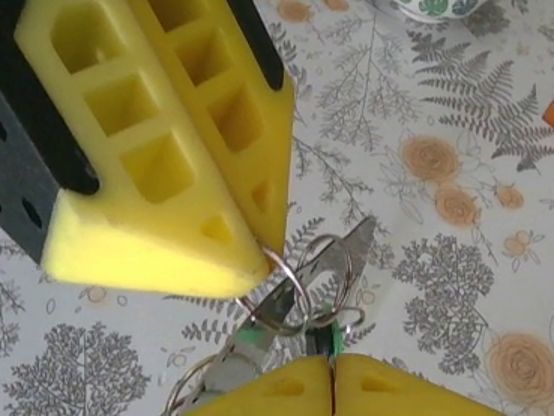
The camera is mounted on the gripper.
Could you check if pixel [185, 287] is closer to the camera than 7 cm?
No

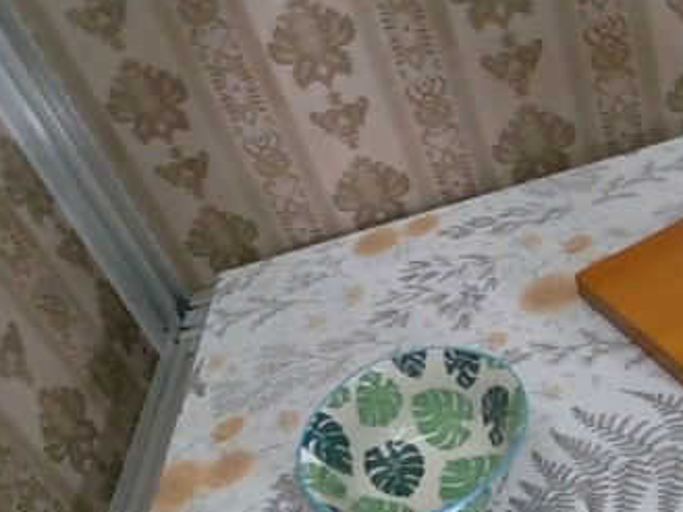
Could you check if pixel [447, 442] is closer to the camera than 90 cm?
Yes

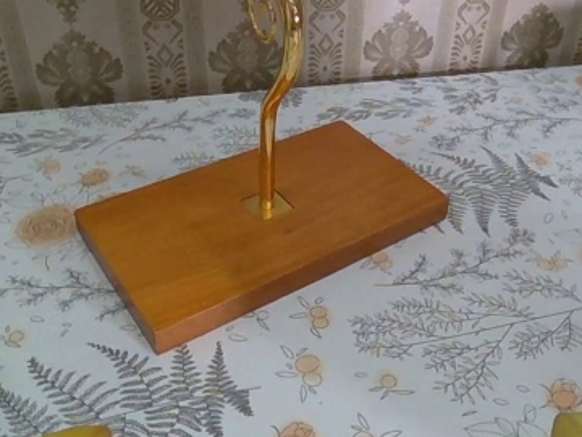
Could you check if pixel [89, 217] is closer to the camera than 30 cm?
No

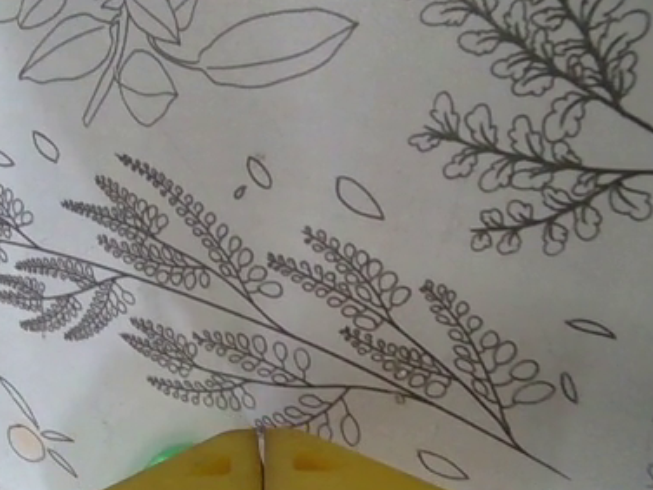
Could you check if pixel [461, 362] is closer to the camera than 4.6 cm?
No

